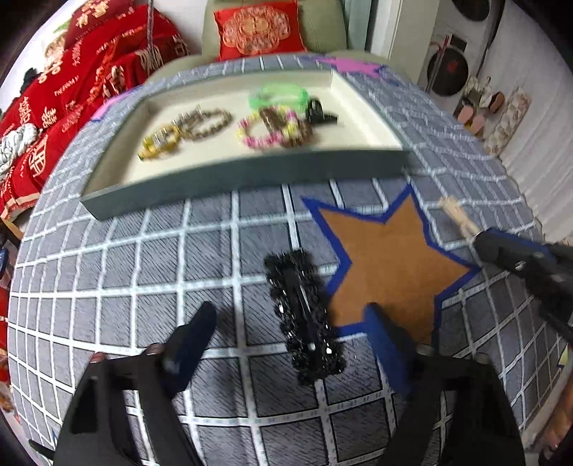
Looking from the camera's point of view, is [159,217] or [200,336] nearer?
[200,336]

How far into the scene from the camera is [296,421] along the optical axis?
9.4cm

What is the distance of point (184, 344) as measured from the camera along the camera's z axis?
0.072m

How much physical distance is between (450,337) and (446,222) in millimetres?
100

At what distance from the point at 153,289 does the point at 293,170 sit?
13.0 centimetres

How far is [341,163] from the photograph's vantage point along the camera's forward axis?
15.7cm

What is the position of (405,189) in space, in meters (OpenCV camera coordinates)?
(0.104, -0.050, 0.175)

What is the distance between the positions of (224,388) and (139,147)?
0.261 m

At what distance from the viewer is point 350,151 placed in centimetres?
14.5

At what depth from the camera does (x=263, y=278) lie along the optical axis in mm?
134

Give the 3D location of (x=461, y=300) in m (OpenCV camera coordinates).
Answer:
(0.130, 0.041, 0.126)

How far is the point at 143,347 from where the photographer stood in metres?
0.109

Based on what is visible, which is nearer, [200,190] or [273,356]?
[273,356]

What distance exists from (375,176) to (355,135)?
6.6 centimetres

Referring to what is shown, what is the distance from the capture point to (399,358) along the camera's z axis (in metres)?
0.067

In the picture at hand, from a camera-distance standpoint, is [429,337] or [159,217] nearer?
[429,337]

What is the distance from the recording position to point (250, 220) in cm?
15.3

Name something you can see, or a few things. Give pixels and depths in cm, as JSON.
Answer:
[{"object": "black beaded hair clip", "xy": [305, 315], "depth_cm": 11.8}, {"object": "tray", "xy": [250, 171], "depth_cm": 14.9}]
